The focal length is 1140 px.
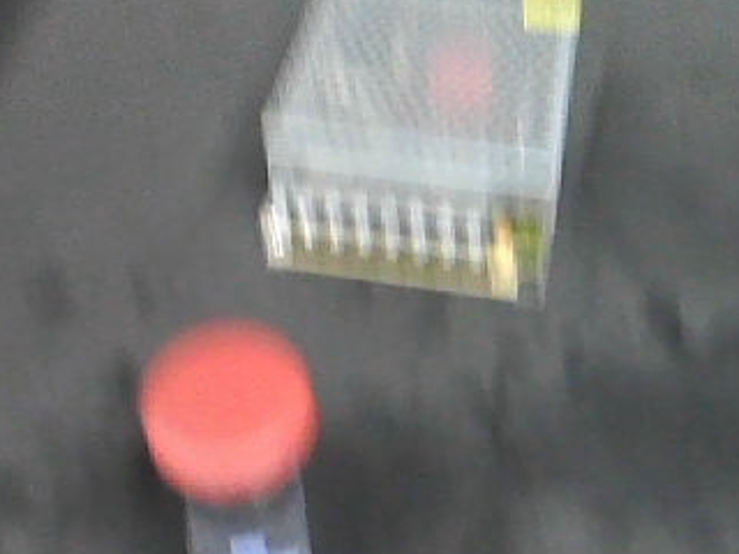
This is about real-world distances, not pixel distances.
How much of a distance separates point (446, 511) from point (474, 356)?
0.181ft

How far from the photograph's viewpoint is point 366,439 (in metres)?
0.352

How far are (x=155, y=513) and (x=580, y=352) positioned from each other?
0.141 m

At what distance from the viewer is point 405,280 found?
392 millimetres

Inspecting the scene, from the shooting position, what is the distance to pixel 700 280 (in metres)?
0.390

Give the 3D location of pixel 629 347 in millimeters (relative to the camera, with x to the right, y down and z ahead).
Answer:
(83, 22, 373)

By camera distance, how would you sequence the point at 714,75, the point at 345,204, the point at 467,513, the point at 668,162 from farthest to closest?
the point at 714,75, the point at 668,162, the point at 345,204, the point at 467,513

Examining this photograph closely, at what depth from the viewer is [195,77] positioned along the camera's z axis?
0.470 metres

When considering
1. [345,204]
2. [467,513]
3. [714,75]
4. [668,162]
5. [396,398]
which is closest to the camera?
[467,513]

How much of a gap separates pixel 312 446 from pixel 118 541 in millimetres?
61

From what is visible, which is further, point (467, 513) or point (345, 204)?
point (345, 204)

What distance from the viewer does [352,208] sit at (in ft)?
1.278

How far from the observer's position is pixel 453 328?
378mm

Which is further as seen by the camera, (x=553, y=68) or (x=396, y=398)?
(x=553, y=68)

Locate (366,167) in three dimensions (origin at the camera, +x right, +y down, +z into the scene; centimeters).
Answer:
(-0.1, -3.7, 38.2)

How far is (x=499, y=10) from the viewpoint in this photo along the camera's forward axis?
0.432 meters

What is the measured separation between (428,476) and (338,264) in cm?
8.6

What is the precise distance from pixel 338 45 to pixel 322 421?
14.5cm

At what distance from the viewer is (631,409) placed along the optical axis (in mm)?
357

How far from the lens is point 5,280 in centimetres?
39.7

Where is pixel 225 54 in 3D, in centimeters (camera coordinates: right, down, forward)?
(-6.2, -9.5, 48.0)

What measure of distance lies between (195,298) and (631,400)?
0.146m

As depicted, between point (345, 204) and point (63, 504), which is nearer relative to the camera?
point (63, 504)
